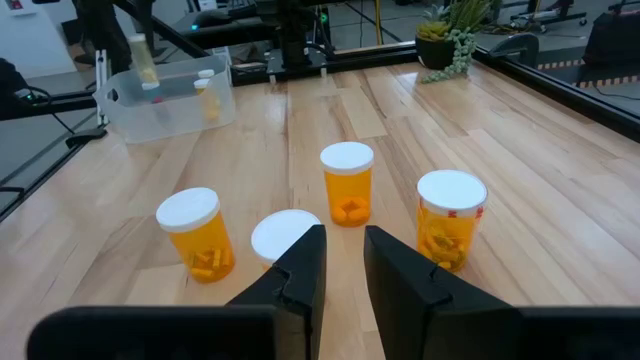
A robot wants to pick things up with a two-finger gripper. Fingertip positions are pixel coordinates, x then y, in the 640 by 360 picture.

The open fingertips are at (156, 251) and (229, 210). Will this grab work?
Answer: Yes

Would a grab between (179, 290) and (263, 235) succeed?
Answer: No

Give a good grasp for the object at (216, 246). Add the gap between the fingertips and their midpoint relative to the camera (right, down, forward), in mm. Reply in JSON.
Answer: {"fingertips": [[155, 252], [238, 217]], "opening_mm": 66, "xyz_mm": [-92, 41, 254]}

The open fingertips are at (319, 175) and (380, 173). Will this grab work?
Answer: Yes

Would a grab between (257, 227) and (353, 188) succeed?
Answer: No

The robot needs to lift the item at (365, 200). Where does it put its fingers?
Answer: [[313, 184], [386, 180]]

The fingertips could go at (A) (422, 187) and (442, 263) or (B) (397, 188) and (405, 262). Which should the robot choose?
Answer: A

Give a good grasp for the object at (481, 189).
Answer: [[400, 211], [496, 229]]

